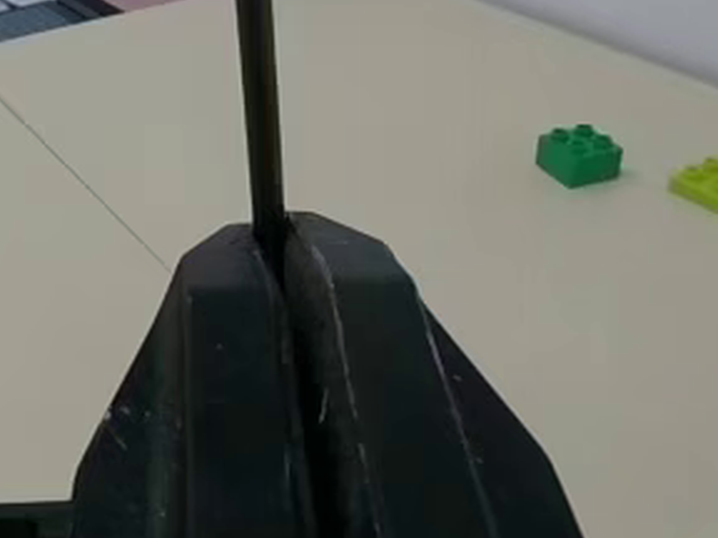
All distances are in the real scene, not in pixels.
Measured point to point, point <469, 402> and point <400, 322> are 0.008 m apart.
The distance from the camera to point <679, 36> is 0.683 m.
In terms of distance to the camera, between point <332, 354> and point <597, 190> the larger belongs to point <597, 190>.
The picture puts point <400, 322> at a depth of 0.076 m.
From the viewpoint of this photo, point <469, 402> is 0.072 m away.
